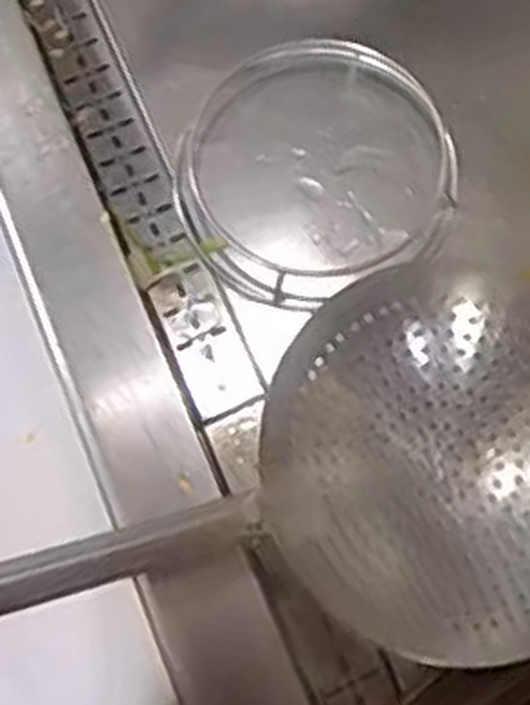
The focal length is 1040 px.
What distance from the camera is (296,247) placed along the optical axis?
34.69 inches

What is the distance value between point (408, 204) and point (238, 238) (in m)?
0.15

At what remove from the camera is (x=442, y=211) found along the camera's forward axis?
0.87 meters

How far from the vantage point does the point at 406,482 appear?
2.698 ft

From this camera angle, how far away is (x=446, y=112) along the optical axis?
0.99m

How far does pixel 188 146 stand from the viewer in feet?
2.98

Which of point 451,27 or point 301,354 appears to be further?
point 451,27

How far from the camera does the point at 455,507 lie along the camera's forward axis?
81.8 cm

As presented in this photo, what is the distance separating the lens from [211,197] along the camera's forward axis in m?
0.90

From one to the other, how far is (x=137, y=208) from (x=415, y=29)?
1.062 ft

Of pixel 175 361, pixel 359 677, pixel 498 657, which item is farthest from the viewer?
pixel 175 361

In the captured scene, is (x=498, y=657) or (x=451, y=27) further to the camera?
(x=451, y=27)

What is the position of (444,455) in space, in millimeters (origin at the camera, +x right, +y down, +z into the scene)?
(138, 77, 820)

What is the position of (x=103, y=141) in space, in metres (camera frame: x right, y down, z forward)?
(-0.143, -0.186, 0.913)

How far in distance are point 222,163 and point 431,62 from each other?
24.2 cm

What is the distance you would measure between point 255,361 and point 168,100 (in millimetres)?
251

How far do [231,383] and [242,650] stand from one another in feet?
0.66

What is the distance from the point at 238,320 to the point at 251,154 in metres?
0.15

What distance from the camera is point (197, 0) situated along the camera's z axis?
3.166ft

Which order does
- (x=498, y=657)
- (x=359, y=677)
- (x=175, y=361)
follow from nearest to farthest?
1. (x=498, y=657)
2. (x=359, y=677)
3. (x=175, y=361)

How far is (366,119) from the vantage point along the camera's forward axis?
0.90 metres

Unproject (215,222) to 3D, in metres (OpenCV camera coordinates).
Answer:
(-0.043, -0.112, 0.901)

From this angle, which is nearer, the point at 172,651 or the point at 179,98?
the point at 172,651
